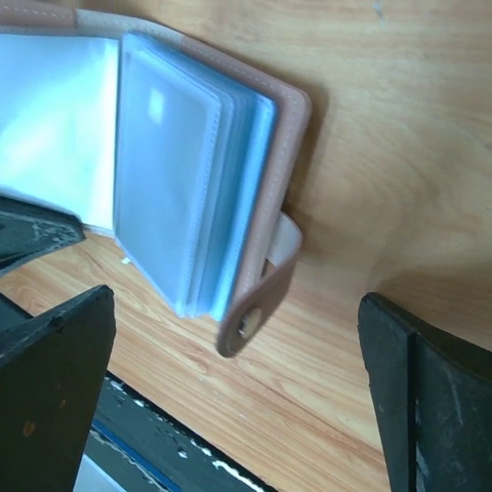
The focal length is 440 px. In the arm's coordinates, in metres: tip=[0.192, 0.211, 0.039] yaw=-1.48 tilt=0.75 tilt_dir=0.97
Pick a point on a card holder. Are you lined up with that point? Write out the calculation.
Card holder: pixel (230, 233)
Spot straight below the gripper: (263, 277)
Error right in the picture ≈ -0.012 m
Error up in the picture ≈ 0.016 m
Picture right, in the arm's axes = (cos(yaw), sin(yaw)) = (cos(-1.48), sin(-1.48)) = (0.091, -0.996)
Picture up, in the arm's axes = (-sin(yaw), cos(yaw)) = (0.996, 0.091)
Move = error right × picture right + error up × picture up = -0.012 × (0.091, -0.996) + 0.016 × (0.996, 0.091) = (0.015, 0.013) m
New position = tip + move = (0.192, 0.211) + (0.015, 0.013) = (0.207, 0.224) m
Distance to move = √(0.015² + 0.013²) = 0.01985 m
Lined up (within 0.02 m)? 0.01985 < 0.02, so yes
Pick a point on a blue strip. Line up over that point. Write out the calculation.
Blue strip: pixel (103, 429)
Spot straight below the gripper: (263, 277)
Error right in the picture ≈ -0.160 m
Error up in the picture ≈ -0.191 m
Picture right, in the arm's axes = (cos(yaw), sin(yaw)) = (cos(-1.48), sin(-1.48)) = (0.091, -0.996)
Picture up, in the arm's axes = (-sin(yaw), cos(yaw)) = (0.996, 0.091)
Move = error right × picture right + error up × picture up = -0.160 × (0.091, -0.996) + (-0.191) × (0.996, 0.091) = (-0.205, 0.142) m
New position = tip + move = (0.192, 0.211) + (-0.205, 0.142) = (-0.013, 0.353) m
Distance to move = √((-0.205)² + 0.142²) = 0.249 m
Lined up before moving (within 0.02 m)? 0.249 ≥ 0.02, so no
